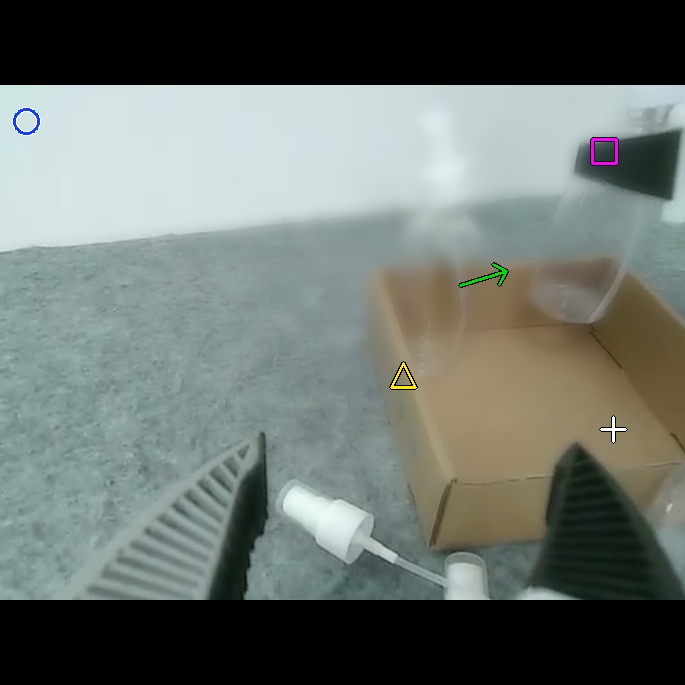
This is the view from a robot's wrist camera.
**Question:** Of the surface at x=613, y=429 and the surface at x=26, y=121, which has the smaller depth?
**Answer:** Closer: the surface at x=613, y=429

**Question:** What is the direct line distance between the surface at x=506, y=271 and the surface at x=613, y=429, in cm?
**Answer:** roughly 12.1cm

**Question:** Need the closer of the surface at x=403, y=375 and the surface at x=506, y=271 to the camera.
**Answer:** The nearer one is the surface at x=403, y=375.

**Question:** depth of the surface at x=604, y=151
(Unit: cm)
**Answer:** Its depth is about 23.3cm.

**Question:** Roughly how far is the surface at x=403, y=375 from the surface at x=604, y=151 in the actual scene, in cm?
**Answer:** My estimate is 13.7cm.

